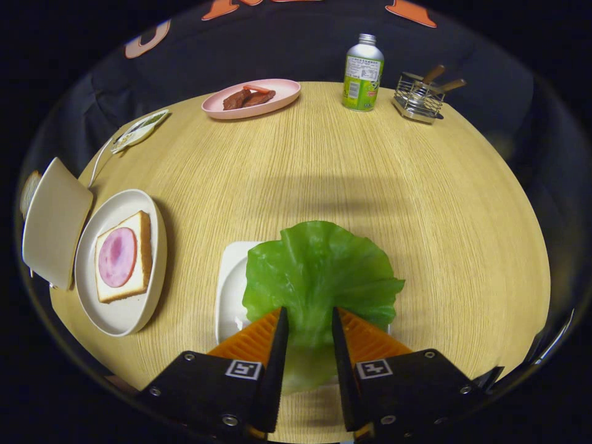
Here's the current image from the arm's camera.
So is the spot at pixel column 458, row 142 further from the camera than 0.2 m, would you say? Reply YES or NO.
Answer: YES.
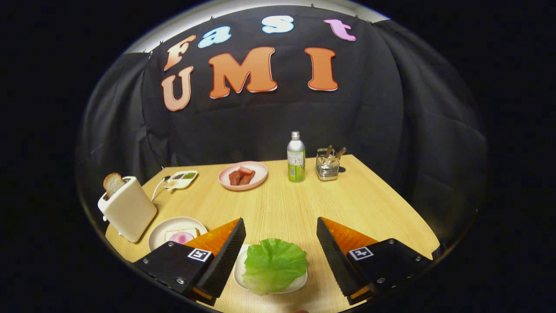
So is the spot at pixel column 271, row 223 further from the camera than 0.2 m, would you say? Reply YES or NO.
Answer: YES.
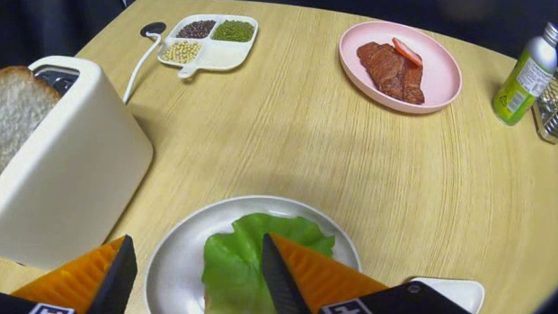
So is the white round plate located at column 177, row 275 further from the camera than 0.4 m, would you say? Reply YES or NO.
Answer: NO.
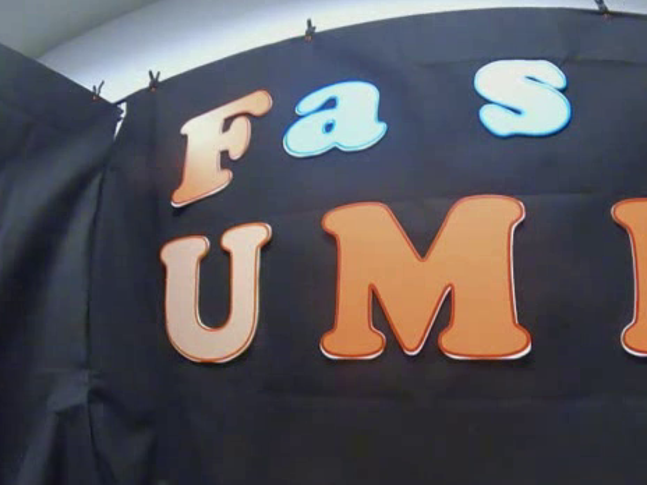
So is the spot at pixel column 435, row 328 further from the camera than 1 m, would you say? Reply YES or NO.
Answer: NO.
